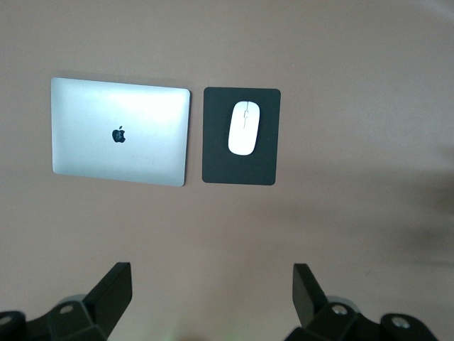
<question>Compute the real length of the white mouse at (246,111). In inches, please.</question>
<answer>4 in</answer>
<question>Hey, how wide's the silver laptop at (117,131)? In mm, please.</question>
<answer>210 mm</answer>
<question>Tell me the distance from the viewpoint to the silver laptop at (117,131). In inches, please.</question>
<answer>24 in</answer>
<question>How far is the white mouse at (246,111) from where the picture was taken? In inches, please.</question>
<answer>23 in</answer>
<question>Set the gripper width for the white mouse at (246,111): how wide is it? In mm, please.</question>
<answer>59 mm</answer>
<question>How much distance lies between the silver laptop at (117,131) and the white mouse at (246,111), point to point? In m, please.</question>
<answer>0.29 m</answer>
